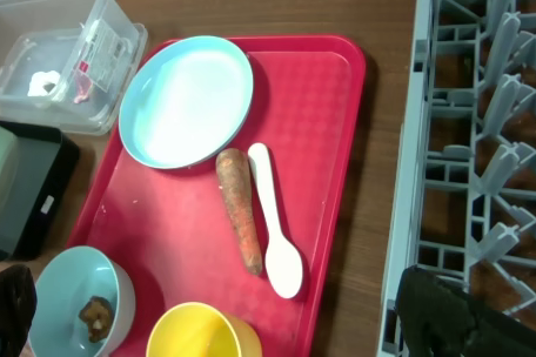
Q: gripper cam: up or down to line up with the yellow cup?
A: down
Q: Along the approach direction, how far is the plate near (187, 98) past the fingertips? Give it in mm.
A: roughly 396 mm
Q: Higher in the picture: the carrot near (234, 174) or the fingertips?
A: the carrot near (234, 174)
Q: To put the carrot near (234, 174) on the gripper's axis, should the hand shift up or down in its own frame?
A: down
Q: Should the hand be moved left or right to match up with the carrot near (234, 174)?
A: right
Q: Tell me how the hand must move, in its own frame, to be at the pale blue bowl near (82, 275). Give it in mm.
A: 150 mm left / 238 mm down / 253 mm forward
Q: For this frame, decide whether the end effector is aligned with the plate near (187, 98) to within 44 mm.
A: no
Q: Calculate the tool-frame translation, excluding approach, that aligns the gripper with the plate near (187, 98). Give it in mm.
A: 39 mm left / 77 mm down
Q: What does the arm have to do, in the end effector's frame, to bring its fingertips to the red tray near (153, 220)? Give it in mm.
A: 73 mm left / 188 mm down / 289 mm forward
